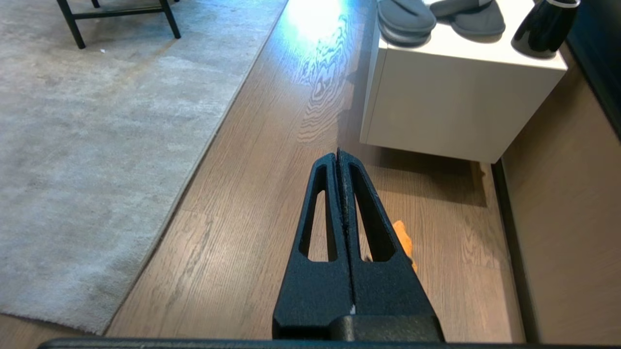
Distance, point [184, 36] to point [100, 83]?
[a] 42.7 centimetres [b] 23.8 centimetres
a
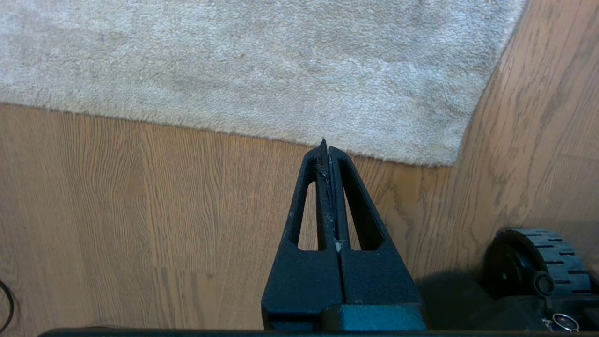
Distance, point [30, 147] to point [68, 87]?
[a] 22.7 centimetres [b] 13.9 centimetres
b
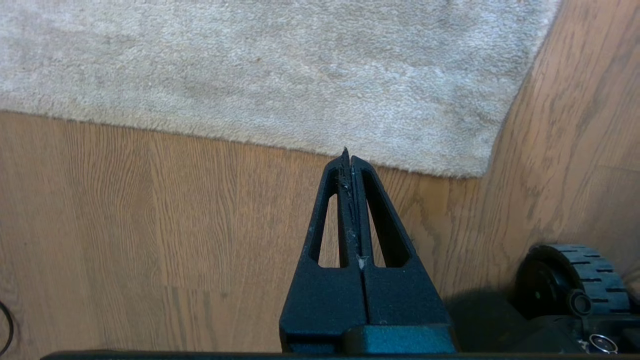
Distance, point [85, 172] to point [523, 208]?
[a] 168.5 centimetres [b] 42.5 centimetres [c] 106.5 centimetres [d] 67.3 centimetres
d
